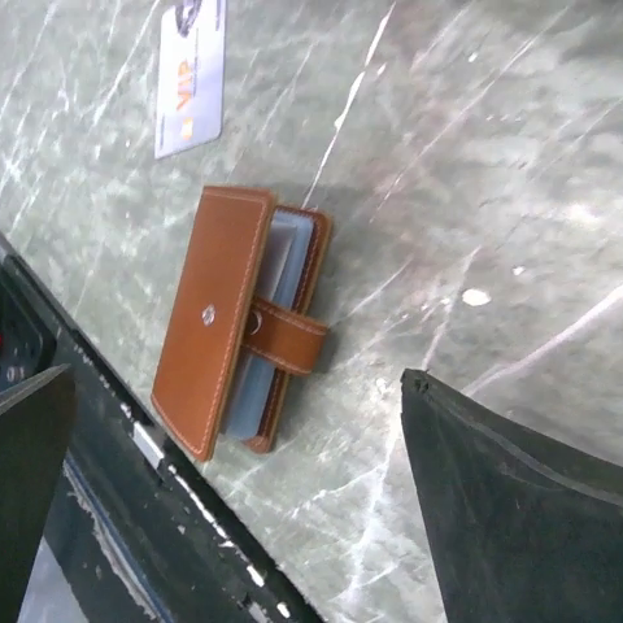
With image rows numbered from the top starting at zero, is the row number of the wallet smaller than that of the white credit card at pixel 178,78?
no
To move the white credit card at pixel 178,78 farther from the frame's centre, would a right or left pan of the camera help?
right
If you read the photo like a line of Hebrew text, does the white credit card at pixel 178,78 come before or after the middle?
after
